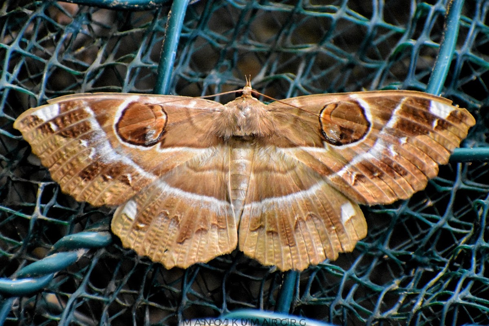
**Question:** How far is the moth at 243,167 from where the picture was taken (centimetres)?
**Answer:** Around 11.3 centimetres

